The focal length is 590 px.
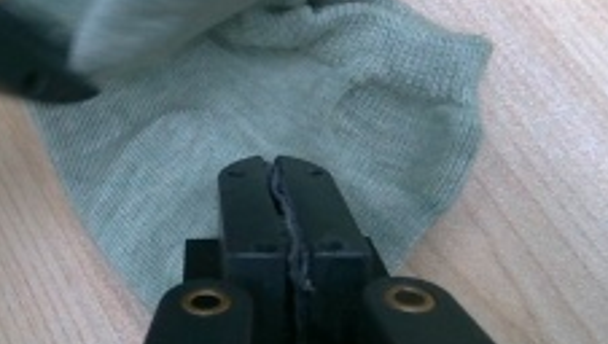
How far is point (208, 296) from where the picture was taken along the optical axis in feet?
0.196

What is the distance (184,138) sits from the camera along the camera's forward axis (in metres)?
0.104

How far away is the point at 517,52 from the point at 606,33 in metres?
0.017

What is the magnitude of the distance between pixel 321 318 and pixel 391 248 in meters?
0.036

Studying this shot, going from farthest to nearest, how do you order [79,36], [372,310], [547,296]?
[547,296], [79,36], [372,310]

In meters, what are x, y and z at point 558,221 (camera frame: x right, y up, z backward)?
(0.046, -0.009, -0.115)

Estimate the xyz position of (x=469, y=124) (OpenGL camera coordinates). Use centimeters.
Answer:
(2.7, 0.8, -10.3)

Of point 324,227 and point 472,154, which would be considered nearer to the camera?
point 324,227

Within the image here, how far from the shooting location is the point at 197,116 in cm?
10.5

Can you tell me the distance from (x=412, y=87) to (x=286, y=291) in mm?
50

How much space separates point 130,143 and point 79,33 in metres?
0.024

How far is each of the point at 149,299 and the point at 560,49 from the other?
9.2cm

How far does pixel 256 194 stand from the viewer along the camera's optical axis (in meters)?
0.081

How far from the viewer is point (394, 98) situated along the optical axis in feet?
0.343

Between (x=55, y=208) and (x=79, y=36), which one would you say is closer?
(x=79, y=36)

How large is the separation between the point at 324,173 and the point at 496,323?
48 millimetres

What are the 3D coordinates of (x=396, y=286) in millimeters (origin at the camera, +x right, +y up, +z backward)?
(10, -12, -64)

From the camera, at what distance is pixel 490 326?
0.112 metres

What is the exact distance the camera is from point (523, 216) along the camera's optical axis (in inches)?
4.54

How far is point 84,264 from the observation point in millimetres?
117

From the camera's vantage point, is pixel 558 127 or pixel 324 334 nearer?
pixel 324 334

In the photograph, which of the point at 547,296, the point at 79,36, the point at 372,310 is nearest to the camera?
the point at 372,310

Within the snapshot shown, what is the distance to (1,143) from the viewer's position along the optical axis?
0.123 m
